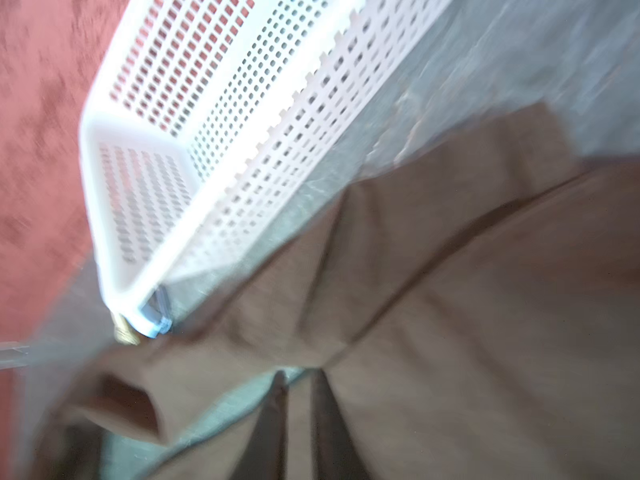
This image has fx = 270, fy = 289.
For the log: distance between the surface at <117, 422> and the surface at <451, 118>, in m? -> Somewhere around 0.395 meters.
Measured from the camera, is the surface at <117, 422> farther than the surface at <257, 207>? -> yep
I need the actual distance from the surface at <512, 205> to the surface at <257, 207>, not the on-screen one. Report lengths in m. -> 0.163 meters or so.
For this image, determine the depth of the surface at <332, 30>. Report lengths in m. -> 0.112 meters, roughly.
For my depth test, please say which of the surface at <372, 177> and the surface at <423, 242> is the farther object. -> The surface at <372, 177> is deeper.
